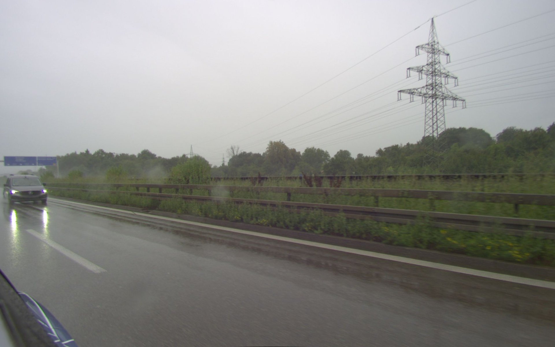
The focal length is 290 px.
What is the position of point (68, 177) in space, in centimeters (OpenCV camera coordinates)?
(-2070, 45, 2922)

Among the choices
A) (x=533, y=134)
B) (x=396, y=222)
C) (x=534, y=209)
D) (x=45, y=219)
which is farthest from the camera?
(x=533, y=134)

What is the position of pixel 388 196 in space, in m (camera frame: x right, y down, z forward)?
(2.82, 0.58, 7.08)

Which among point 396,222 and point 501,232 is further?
point 396,222

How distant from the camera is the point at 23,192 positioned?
19.3m

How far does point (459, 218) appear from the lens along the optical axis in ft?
18.1

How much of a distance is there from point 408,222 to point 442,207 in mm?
707

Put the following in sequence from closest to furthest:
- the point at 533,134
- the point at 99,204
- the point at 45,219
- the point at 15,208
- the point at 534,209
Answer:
the point at 534,209, the point at 45,219, the point at 99,204, the point at 15,208, the point at 533,134

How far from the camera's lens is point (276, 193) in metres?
8.92

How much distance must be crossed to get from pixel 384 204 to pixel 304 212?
6.59 feet

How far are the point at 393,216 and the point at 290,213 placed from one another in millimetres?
2859

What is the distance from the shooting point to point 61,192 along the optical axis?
2354 centimetres

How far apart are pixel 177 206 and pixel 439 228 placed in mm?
9416

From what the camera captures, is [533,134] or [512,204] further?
[533,134]

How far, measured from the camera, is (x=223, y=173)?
46.8 feet

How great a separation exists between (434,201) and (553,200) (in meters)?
1.77

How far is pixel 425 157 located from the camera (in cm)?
7105

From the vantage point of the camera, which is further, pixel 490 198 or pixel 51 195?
pixel 51 195

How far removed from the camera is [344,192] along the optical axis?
734 centimetres

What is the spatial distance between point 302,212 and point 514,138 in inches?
2546

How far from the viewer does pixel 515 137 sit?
54.1 meters

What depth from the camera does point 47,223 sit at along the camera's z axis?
9824 millimetres

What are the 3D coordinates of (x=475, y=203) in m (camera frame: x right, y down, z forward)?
(3.86, 0.57, 5.49)
